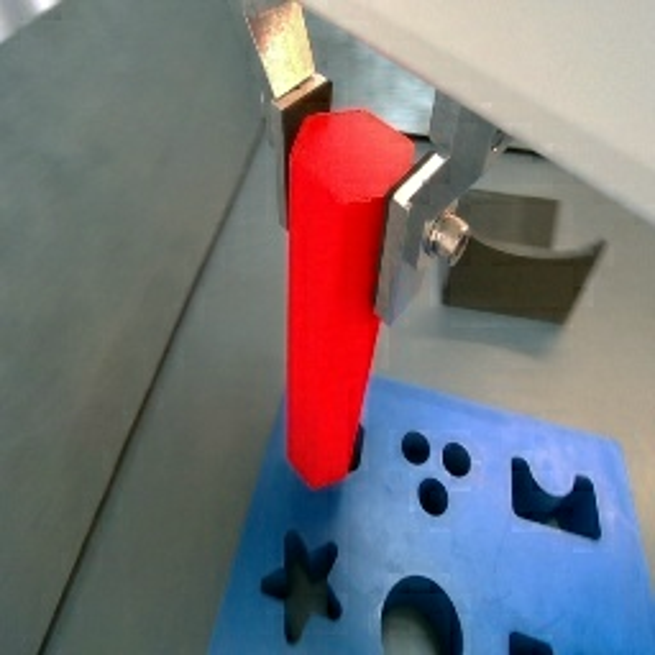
Operator: Depth reading at point (423, 116)?
Robot: 56.7 centimeters
Operator: State how much farther from the camera point (103, 525) is than point (408, 602).
Robot: 4.0 centimeters
Operator: Distance of point (638, 246) from the lens?
Robot: 43.8 centimeters
Operator: Tell which is farther away: point (211, 433) or point (351, 98).
Robot: Point (351, 98)
Operator: Along the viewing direction, how far away is point (500, 234)?
Robot: 43.0 centimeters
Operator: What is the true 3D distance from point (211, 433) to point (423, 116)?
Robot: 44.6 centimeters
